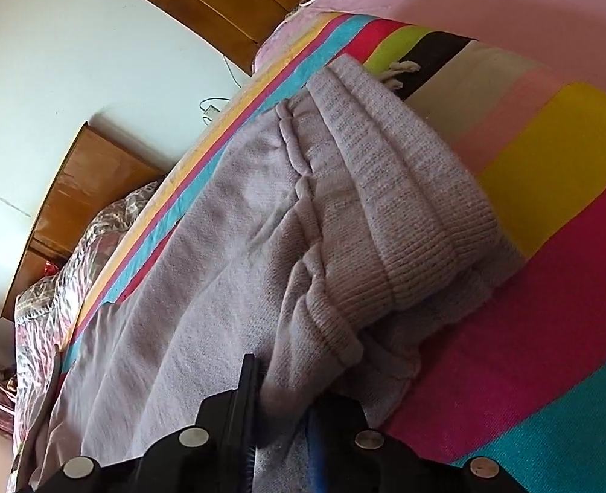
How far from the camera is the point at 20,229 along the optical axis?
163.0 cm

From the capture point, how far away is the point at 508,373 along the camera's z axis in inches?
3.56

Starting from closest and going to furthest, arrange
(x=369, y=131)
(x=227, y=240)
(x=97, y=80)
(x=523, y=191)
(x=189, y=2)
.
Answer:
(x=523, y=191), (x=369, y=131), (x=227, y=240), (x=189, y=2), (x=97, y=80)

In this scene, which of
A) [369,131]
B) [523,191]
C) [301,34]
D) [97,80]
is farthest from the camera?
[97,80]

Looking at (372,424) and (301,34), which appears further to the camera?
(301,34)

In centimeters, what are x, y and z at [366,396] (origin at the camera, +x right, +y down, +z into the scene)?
(2.1, 4.7, 11.0)

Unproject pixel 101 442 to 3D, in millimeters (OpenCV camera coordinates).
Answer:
(-145, 139, 212)

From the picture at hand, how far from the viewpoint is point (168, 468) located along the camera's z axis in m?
0.063

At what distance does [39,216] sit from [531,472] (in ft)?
6.871

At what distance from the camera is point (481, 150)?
0.138 meters

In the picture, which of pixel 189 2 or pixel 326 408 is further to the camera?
pixel 189 2

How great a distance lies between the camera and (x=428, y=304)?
0.352 feet

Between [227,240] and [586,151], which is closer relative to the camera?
[586,151]

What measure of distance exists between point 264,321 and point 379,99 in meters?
0.109

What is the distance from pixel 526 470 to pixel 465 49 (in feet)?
0.672

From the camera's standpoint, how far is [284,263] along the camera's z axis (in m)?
0.128

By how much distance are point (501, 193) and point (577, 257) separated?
0.040 metres

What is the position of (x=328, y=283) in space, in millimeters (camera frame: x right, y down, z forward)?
(7, 10, 105)

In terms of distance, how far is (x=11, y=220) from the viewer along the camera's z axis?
158.9cm

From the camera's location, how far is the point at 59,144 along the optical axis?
1.455 metres

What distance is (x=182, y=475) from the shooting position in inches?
2.45

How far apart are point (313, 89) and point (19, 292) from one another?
2.372 m

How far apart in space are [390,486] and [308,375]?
4.0 centimetres
